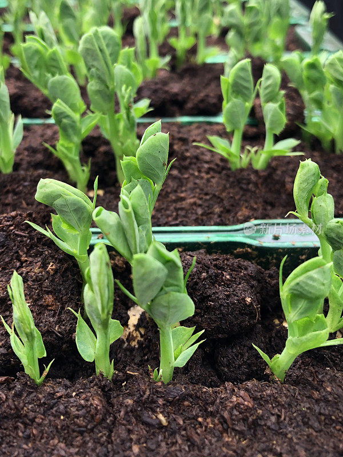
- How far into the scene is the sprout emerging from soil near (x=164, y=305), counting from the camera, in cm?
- 26 centimetres
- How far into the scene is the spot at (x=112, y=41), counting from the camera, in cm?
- 36 centimetres
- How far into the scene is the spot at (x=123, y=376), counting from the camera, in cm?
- 29 centimetres
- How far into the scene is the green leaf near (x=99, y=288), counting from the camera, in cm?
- 25 centimetres
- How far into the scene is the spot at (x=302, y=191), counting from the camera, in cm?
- 29 centimetres
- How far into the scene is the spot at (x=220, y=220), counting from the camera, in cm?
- 37 centimetres
